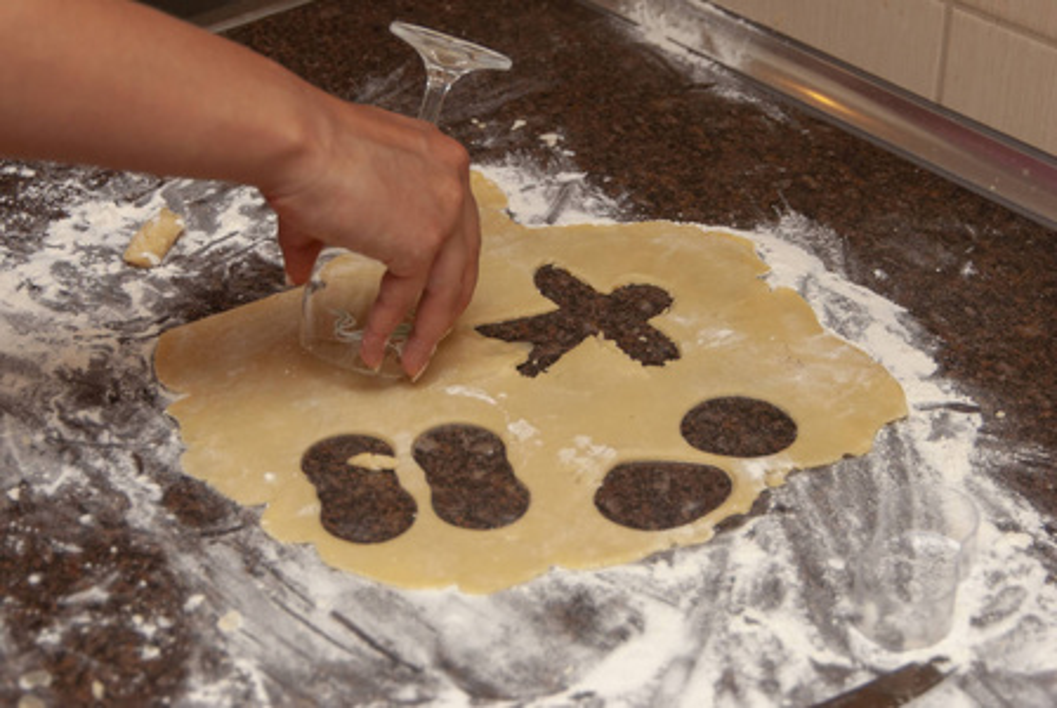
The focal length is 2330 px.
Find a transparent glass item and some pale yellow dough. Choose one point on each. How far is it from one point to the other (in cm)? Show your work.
Transparent glass item: at (319, 291), depth ~ 127.4 cm
Pale yellow dough: at (532, 416), depth ~ 124.1 cm
Gap across the image ~ 13.4 cm
Depth gap = 127.4 - 124.1 = 3.3 cm
Distance = sqrt(gap across the image**2 + depth gap**2) = sqrt(13.4**2 + 3.3**2) = 13.8 cm
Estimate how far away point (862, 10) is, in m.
1.505
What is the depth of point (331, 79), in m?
1.550
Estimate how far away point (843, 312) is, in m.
1.320
